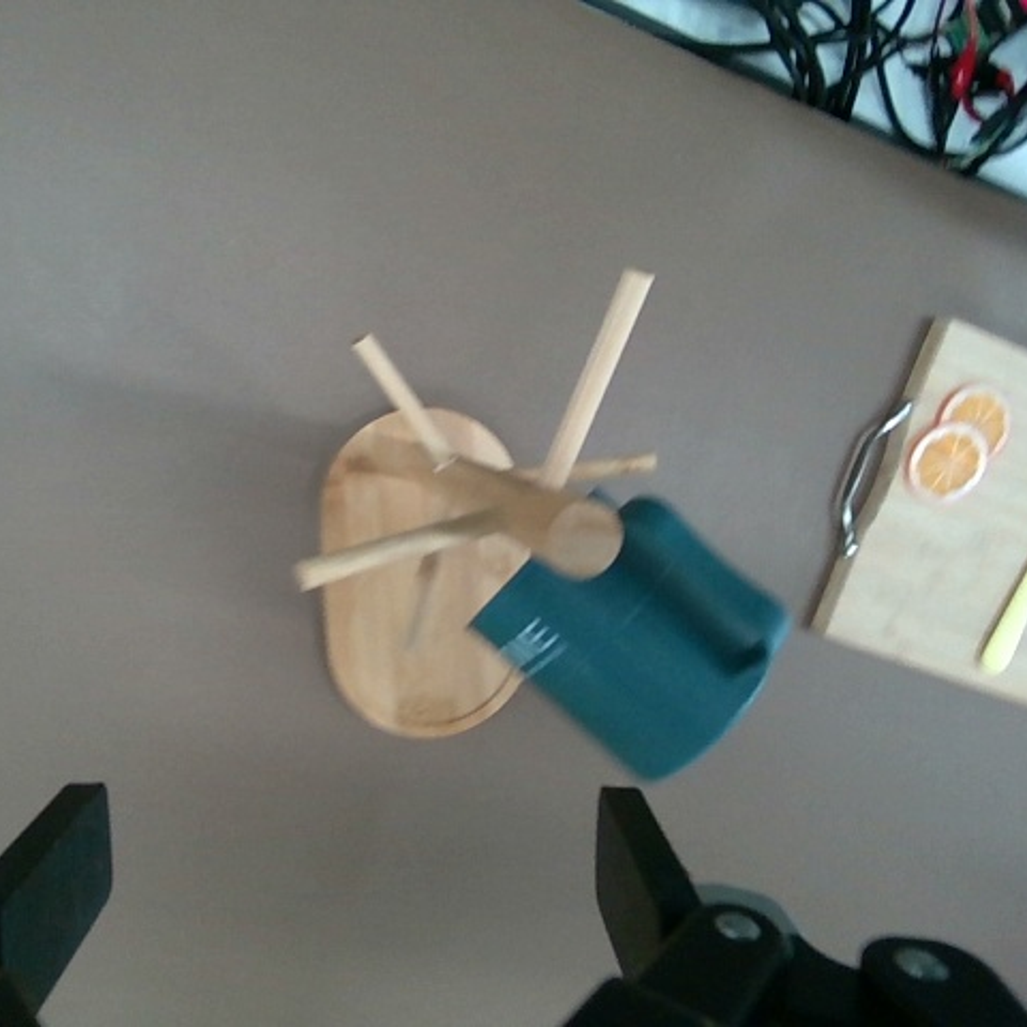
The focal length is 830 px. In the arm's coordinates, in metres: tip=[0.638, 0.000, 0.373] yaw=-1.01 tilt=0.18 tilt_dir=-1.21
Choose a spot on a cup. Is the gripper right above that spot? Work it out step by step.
Cup: pixel (649, 645)
Spot straight below the gripper: (286, 550)
Error right in the image ~ 0.121 m
Error up in the image ~ -0.001 m
Image right, in the arm's axes = (cos(yaw), sin(yaw)) = (cos(-1.01), sin(-1.01)) = (0.532, -0.847)
Image up, in the arm's axes = (-sin(yaw), cos(yaw)) = (0.847, 0.532)
Move = error right * image right + error up * image up = 0.121 * (0.532, -0.847) + (-0.001) * (0.847, 0.532) = (0.064, -0.103) m
New position = tip + move = (0.638, 0.000) + (0.064, -0.103) = (0.702, -0.103) m
Distance to move = sqrt(0.064**2 + (-0.103)**2) = 0.121 m
Lined up (within 0.02 m)? 0.121 >= 0.02, so no
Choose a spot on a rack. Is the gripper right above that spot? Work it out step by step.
Rack: pixel (394, 645)
Spot straight below the gripper: (286, 550)
Error right in the image ~ 0.068 m
Error up in the image ~ -0.065 m
Image right, in the arm's axes = (cos(yaw), sin(yaw)) = (cos(-1.01), sin(-1.01)) = (0.532, -0.847)
Image up, in the arm's axes = (-sin(yaw), cos(yaw)) = (0.847, 0.532)
Move = error right * image right + error up * image up = 0.068 * (0.532, -0.847) + (-0.065) * (0.847, 0.532) = (-0.019, -0.092) m
New position = tip + move = (0.638, 0.000) + (-0.019, -0.092) = (0.619, -0.092) m
Distance to move = sqrt((-0.019)**2 + (-0.092)**2) = 0.094 m
Lined up (within 0.02 m)? 0.094 >= 0.02, so no
